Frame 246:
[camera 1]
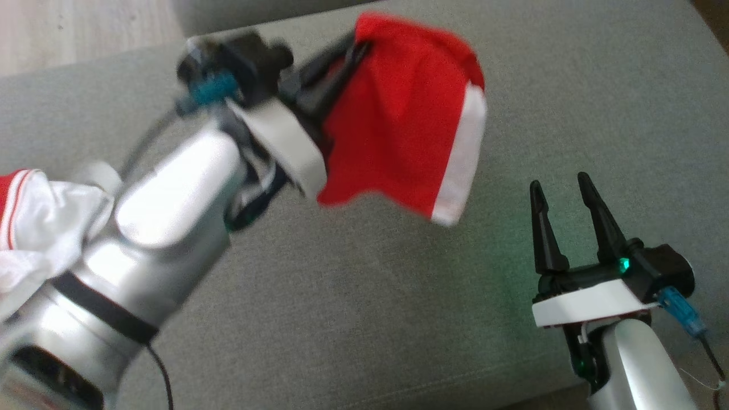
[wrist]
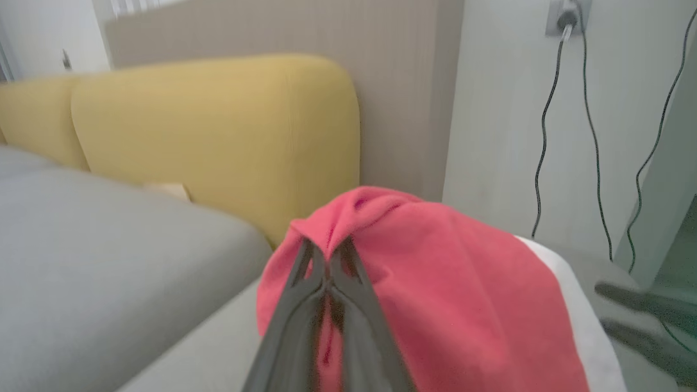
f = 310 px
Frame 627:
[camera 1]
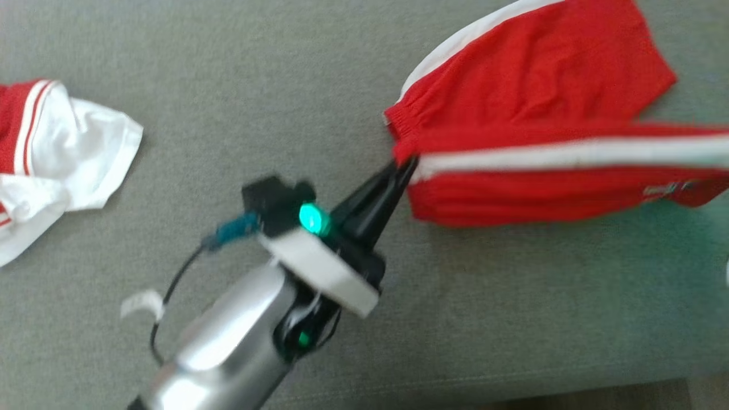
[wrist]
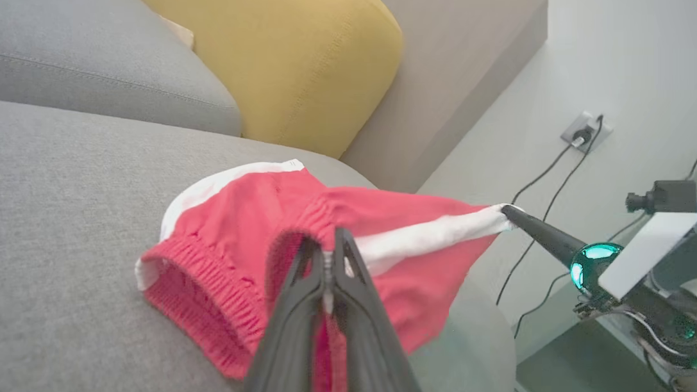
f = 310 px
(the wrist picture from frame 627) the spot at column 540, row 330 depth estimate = 76.4 centimetres
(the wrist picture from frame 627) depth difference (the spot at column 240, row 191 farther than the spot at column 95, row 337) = 7.3 centimetres
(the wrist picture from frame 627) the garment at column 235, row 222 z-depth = 18.3 centimetres
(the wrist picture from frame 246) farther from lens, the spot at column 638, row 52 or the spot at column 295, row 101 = The spot at column 638, row 52
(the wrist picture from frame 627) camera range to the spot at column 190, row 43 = 80.8 centimetres
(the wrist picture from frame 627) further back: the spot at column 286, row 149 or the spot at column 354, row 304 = The spot at column 286, row 149
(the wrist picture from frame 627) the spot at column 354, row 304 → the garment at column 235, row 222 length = 12.9 centimetres
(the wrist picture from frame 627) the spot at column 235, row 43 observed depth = 74.3 centimetres
